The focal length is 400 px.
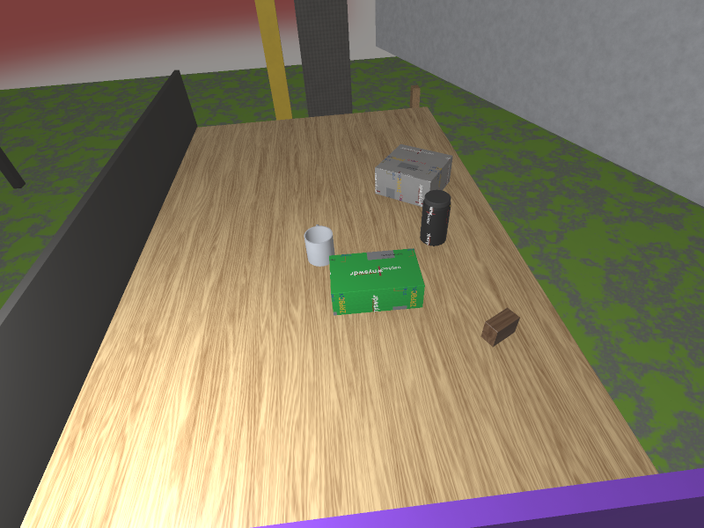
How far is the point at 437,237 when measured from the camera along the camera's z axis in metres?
1.072

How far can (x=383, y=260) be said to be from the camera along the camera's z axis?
0.956 metres

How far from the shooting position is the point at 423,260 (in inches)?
41.69

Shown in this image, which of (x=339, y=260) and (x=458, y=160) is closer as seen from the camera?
(x=339, y=260)

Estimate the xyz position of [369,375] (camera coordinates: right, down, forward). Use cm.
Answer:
(3.5, 22.9, 81.4)

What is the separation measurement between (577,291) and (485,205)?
106.0cm

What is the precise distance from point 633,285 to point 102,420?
88.31 inches

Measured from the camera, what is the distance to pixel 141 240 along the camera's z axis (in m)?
1.148

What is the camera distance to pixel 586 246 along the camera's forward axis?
2194 mm

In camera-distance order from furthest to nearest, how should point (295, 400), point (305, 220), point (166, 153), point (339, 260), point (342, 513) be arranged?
point (166, 153) > point (305, 220) > point (339, 260) > point (295, 400) > point (342, 513)

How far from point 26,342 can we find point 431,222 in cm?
89.0

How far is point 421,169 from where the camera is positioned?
1.222 m

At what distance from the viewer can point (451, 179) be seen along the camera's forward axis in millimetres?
1349

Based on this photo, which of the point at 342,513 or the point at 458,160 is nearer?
the point at 342,513

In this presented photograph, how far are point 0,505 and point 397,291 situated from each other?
0.771m

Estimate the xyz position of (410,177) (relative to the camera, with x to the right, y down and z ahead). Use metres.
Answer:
(0.177, -0.262, 1.195)

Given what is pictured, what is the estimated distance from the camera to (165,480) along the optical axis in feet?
2.242
